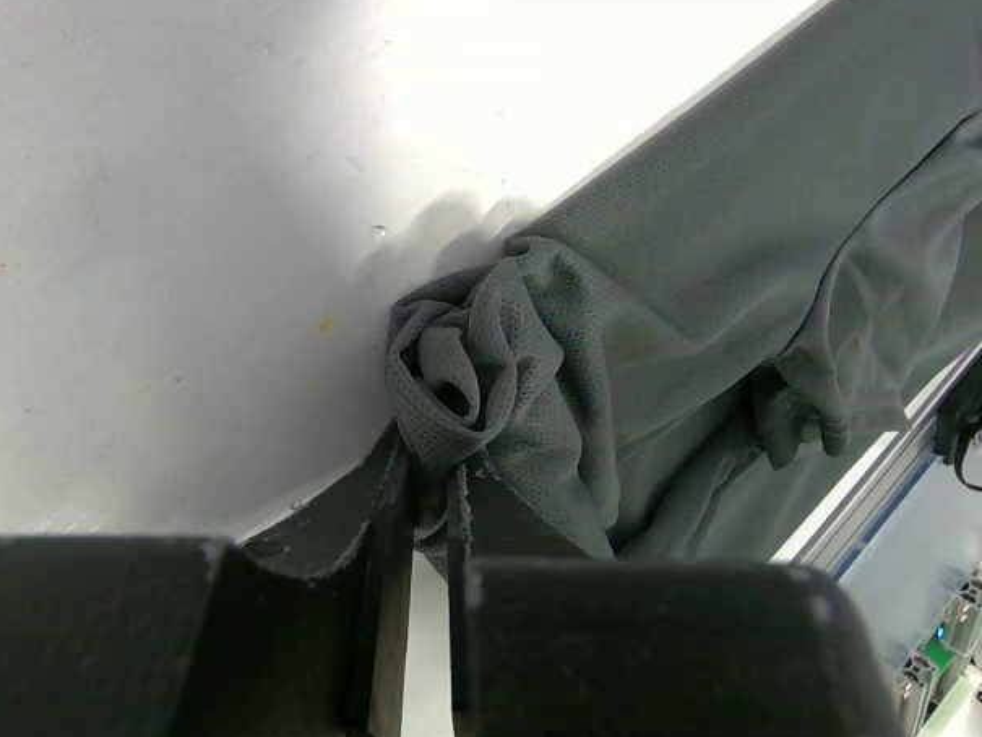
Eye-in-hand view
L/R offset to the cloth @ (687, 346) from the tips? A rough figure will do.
Centering the tool tip on the cloth calls for a sideways translation of 3 inches right.
